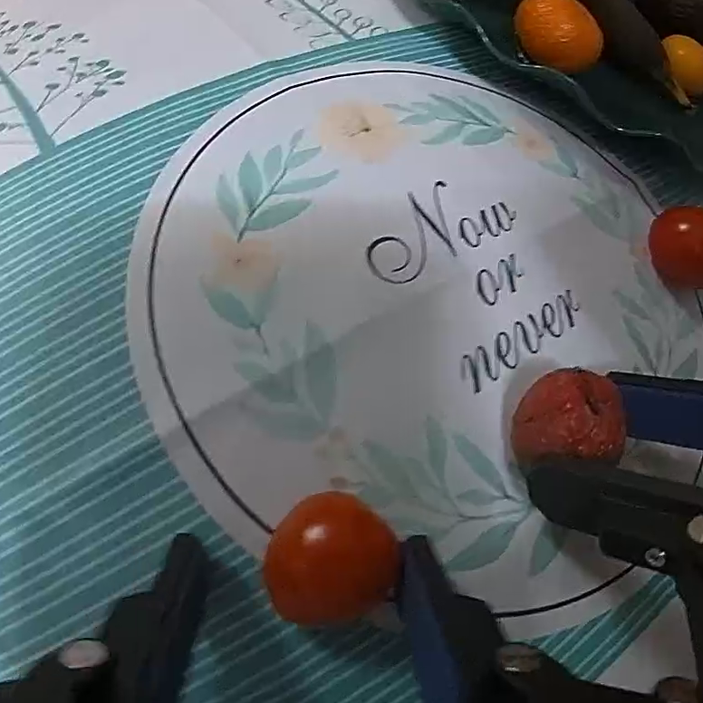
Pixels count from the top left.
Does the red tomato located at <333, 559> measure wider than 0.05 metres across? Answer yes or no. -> No.
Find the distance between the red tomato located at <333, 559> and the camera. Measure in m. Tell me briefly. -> It's about 0.107 metres away.
